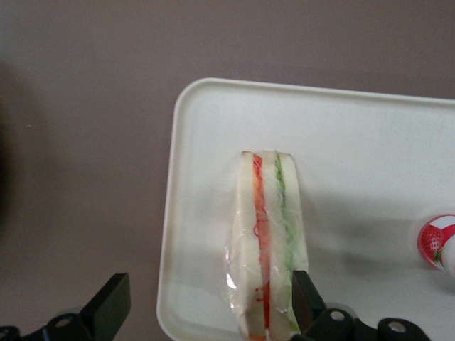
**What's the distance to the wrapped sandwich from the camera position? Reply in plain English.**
Estimated at 18.6 cm.

